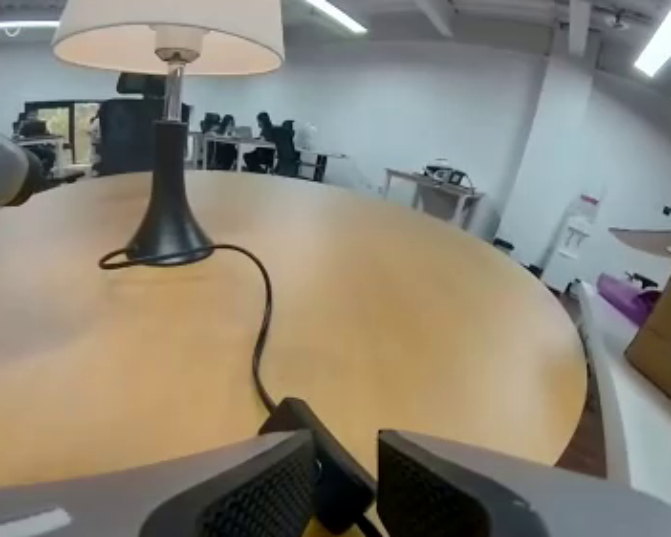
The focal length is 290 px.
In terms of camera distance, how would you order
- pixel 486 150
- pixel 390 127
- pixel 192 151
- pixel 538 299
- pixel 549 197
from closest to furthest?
pixel 538 299
pixel 549 197
pixel 486 150
pixel 390 127
pixel 192 151

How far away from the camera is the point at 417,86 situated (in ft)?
11.69

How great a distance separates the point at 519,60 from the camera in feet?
8.97

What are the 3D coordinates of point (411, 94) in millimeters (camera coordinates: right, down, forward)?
(1040, -2430, 3637)

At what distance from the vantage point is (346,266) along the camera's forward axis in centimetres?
35.4

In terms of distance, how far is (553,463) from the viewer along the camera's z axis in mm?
131

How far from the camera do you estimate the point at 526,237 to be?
303.8cm

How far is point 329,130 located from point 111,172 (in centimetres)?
378.8

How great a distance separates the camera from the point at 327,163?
4704 mm

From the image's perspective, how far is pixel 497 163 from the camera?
10.585ft

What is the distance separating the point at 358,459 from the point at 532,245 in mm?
3731

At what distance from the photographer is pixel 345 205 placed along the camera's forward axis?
2.340ft

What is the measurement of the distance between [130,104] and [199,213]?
4.722ft

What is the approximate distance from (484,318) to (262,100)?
6.14 metres

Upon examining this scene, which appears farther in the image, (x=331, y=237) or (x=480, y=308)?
(x=331, y=237)

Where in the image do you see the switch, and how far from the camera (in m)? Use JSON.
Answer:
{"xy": [335, 478], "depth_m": 0.098}

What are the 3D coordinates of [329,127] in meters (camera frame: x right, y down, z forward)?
(-0.101, -2.325, 4.515)

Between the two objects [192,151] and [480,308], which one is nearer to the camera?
[480,308]
